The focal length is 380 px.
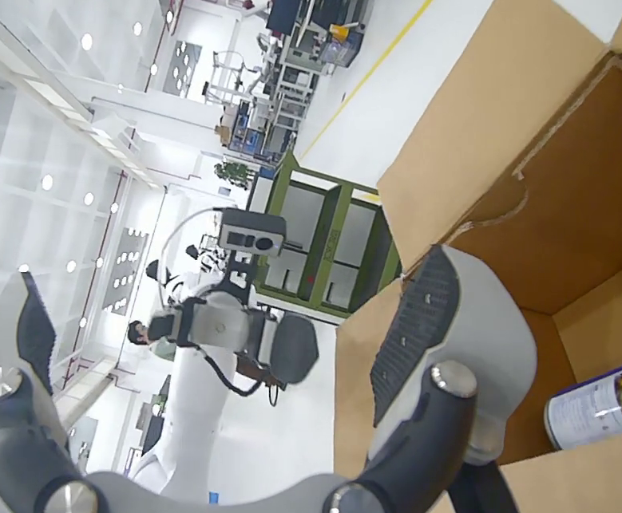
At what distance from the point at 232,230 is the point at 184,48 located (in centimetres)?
710.0

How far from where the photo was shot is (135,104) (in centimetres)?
563.3

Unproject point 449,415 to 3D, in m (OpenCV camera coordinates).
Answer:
(0.024, 0.028, 0.072)

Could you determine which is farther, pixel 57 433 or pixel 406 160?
pixel 406 160

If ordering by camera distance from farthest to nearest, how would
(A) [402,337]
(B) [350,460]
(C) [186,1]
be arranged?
1. (C) [186,1]
2. (B) [350,460]
3. (A) [402,337]

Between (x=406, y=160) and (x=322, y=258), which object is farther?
(x=322, y=258)

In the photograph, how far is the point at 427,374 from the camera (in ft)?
0.263

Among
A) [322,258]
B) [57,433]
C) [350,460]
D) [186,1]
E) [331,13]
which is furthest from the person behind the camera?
[186,1]

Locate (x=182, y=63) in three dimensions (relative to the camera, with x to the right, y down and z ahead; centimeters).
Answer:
(-219.7, -334.7, 619.9)

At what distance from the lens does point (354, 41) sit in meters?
4.256

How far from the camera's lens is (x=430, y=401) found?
0.075m

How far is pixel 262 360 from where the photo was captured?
343 mm

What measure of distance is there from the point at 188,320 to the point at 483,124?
11.46 inches

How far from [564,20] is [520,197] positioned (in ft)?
0.380

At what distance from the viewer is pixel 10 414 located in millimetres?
61

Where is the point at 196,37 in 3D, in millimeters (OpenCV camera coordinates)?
(-1930, -3751, 6124)

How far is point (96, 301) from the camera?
664.2cm

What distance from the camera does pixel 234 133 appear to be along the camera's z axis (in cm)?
613.5

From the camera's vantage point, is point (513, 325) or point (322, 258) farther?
point (322, 258)

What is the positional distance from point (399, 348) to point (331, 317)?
1.972 meters

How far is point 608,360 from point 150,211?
24.330 feet

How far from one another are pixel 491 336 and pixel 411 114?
2.733 metres

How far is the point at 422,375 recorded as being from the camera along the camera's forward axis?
0.265ft
